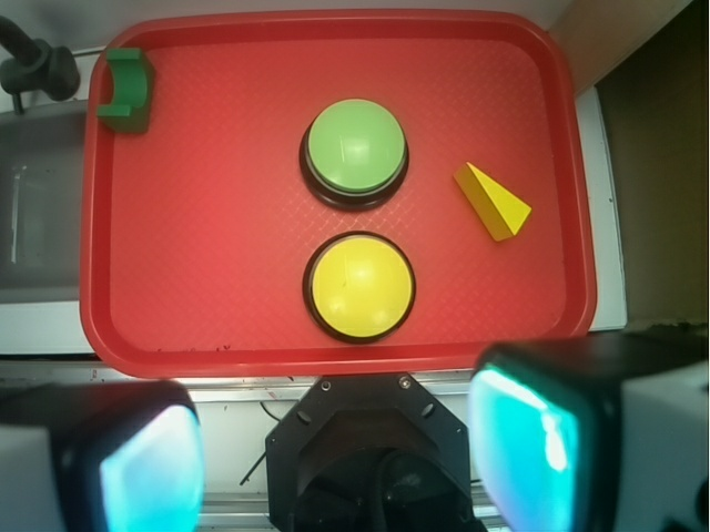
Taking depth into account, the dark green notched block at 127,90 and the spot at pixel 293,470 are 34.5 cm apart.
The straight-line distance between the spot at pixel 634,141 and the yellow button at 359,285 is 27.2 cm.
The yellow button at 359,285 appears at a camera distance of 27.5 cm.
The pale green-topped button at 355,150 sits 28.2 cm from the camera.
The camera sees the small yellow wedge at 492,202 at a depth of 28.8 cm.
